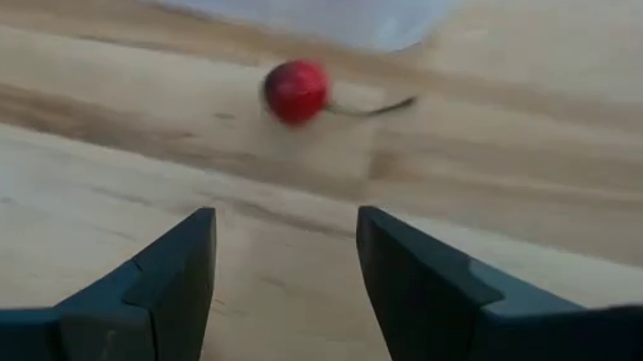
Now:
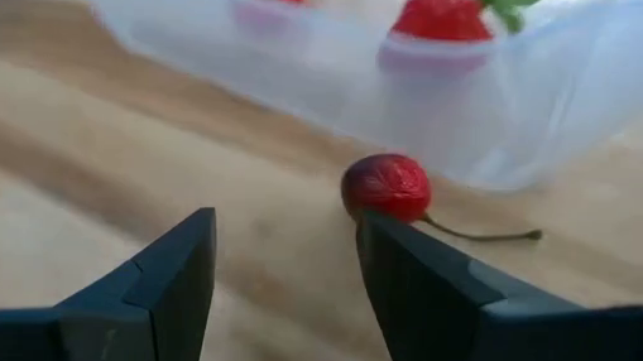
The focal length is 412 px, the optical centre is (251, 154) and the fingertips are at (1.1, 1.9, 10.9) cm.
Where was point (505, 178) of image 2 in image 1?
[401, 38]
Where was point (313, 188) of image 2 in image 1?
[252, 74]
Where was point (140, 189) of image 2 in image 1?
[112, 110]
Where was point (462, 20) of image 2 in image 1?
out of view
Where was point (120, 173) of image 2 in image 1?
[90, 100]
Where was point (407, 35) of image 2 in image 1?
out of view
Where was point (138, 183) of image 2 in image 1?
[108, 105]
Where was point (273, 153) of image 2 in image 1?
[215, 53]
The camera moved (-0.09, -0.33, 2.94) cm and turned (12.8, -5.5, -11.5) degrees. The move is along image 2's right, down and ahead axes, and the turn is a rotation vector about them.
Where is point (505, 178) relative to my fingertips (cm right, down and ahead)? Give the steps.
Match in image 1: (401, 38)
Lens distortion: small
Corrected for the turn = (401, 38) rotated by (-12.8, 5.5, 11.5) degrees = (454, 166)
Parallax in x = 454 − 505 = -51 px
Pixels from centre = 454 − 251 = 203 px
Depth = (focal length × move right − pixels from centre × move ahead) ÷ parallax = (412 × (-0.09) − 203 × 2.94) ÷ (-51) = (-37.08 − 596.82) ÷ (-51) = -633.9 ÷ (-51) = 12.4 cm
Right of the camera = (x − centre x) × depth ÷ focal length = (505 − 251) × 12.4 ÷ 412 = 7.6 cm
Down from the camera = (y − centre y) × depth ÷ focal length = (178 − 154) × 12.4 ÷ 412 = 0.7 cm
Offset = (right, down, depth) − fingertips = (7.6, 0.7, 12.4) − (1.1, 1.9, 10.9) = (6.5, -1.2, 1.5) cm
Between the fingers? no
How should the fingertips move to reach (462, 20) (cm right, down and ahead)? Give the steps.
Match in image 1: out of view, so can't triangulate
Depth by eye ≈ 13.3 cm
Right of the camera = (x − centre x) × depth ÷ focal length = (462 − 251) × 13.3 ÷ 412 = 6.8 cm
Down from the camera = (y − centre y) × depth ÷ focal length = (20 − 154) × 13.3 ÷ 412 = -4.3 cm
Offset = (right, down, depth) − fingertips = (6.8, -4.3, 13.3) − (1.1, 1.9, 10.9) = (5.7, -6.2, 2.4) cm
Between the fingers? no
